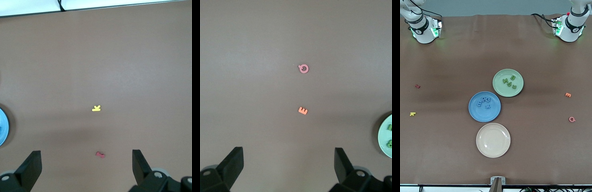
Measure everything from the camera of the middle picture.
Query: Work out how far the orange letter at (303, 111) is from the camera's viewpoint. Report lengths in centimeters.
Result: 59.7 centimeters
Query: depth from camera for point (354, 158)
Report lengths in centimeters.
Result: 62.0 centimeters
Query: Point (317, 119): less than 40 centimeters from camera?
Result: nope
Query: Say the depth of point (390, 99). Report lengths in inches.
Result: 22.9 inches
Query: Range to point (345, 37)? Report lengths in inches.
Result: 22.1 inches
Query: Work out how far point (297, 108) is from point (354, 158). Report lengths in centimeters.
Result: 31.1 centimeters
